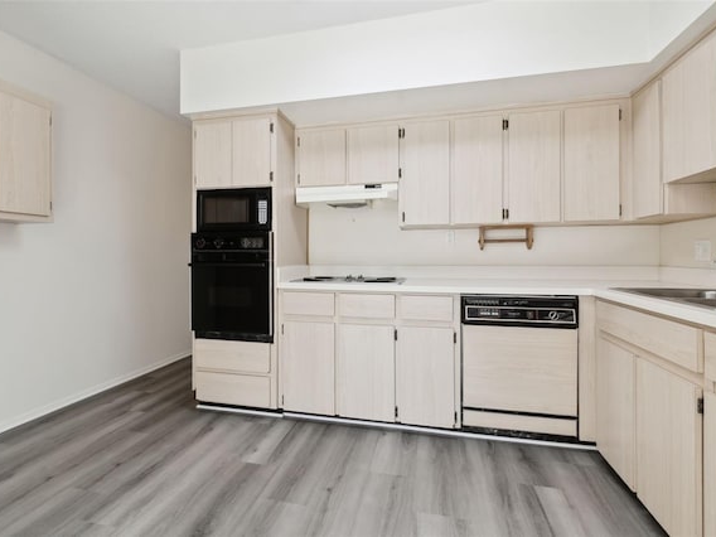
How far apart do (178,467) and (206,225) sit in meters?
1.68

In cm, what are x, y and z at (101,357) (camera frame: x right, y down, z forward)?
(-230, 80, 320)

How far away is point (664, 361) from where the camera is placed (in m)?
1.57

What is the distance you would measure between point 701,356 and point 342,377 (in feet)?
6.30

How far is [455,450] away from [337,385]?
34.7 inches

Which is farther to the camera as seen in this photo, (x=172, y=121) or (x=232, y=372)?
(x=172, y=121)

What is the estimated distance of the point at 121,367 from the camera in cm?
340

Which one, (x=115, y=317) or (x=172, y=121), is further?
(x=172, y=121)

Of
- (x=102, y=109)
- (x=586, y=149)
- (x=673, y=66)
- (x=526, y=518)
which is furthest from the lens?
(x=102, y=109)

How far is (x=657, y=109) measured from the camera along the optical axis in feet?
7.26

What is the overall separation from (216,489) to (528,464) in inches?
68.2

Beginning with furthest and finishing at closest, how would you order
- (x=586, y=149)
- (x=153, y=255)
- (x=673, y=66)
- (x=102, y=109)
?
(x=153, y=255) > (x=102, y=109) > (x=586, y=149) > (x=673, y=66)

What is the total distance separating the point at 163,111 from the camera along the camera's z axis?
12.6 feet

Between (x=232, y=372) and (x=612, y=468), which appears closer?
(x=612, y=468)

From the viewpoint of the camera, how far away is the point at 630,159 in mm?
2509

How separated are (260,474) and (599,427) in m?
2.01

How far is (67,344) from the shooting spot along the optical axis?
289 centimetres

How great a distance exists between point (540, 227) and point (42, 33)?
391 centimetres

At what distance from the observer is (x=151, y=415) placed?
8.92ft

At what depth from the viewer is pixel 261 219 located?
2.74 m

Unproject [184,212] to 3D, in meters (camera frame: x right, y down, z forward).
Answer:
(-2.09, -0.67, 4.33)

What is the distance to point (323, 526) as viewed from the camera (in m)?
1.61

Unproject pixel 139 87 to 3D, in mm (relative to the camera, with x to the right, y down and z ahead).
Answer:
(-2010, -1658, 3288)
